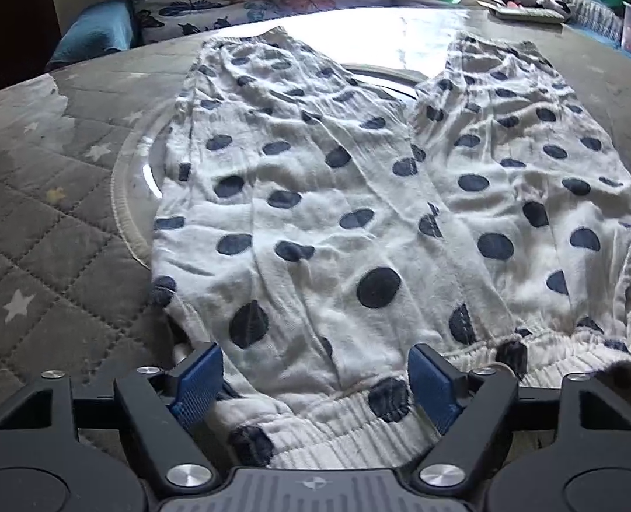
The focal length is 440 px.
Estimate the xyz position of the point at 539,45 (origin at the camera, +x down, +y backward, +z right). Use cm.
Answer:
(-31.6, -53.4, 33.8)

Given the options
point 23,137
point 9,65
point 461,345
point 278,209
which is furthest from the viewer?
point 9,65

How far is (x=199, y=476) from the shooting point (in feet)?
0.20

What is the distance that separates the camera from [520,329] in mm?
183

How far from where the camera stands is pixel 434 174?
28.4 centimetres

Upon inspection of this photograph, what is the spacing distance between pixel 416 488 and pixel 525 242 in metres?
0.21

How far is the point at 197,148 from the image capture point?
1.066 ft

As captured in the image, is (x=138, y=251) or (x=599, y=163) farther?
(x=599, y=163)

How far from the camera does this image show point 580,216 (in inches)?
9.28

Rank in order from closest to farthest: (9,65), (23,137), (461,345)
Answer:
1. (461,345)
2. (23,137)
3. (9,65)

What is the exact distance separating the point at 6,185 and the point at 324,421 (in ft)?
1.12

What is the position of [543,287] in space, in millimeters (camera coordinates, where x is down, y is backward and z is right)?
(17, -202, 118)

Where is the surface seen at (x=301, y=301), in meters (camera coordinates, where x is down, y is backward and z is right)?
(0.021, -0.205, -0.007)

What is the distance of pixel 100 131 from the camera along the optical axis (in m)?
0.36

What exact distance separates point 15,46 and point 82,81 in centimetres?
193.9

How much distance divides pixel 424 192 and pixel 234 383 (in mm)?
167

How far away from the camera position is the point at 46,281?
233 millimetres

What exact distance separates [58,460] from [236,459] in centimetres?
10.0

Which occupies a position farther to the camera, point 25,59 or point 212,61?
point 25,59

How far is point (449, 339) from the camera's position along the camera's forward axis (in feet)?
0.60

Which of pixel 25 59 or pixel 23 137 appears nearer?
pixel 23 137

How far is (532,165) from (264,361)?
24.2cm

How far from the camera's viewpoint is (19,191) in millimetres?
302
